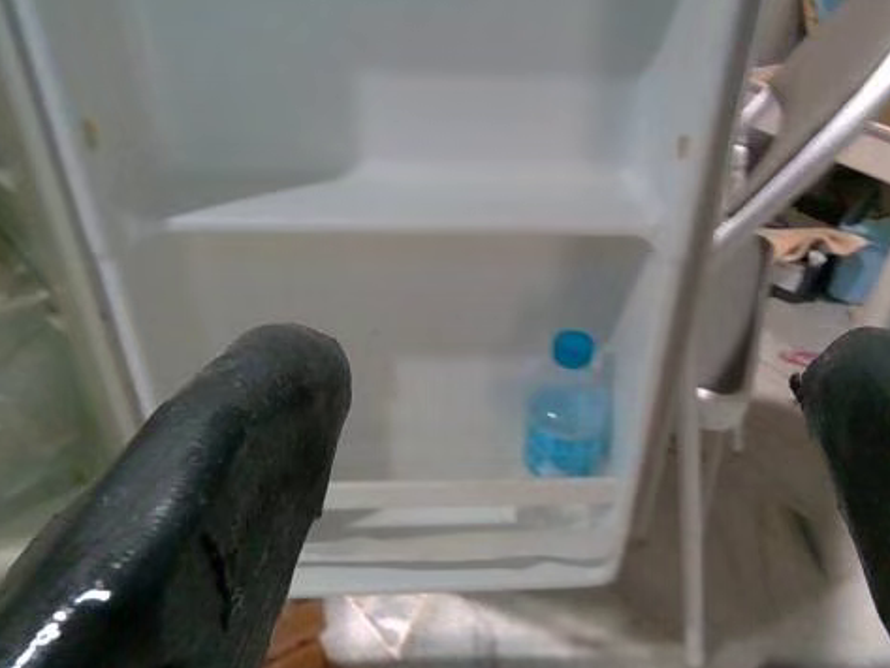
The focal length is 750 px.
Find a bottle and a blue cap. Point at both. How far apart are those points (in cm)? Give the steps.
Bottle: at (569, 403), depth ≈ 55.8 cm
Blue cap: at (574, 343), depth ≈ 54.1 cm
Gap across the image ≈ 4.5 cm
Depth gap = 55.8 - 54.1 = 1.7 cm
Distance = √(gap across the image² + depth gap²) = √(4.5² + 1.7²) = 4.8 cm
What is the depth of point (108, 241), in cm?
42.5
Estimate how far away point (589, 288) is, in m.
0.54
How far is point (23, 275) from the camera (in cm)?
62.3
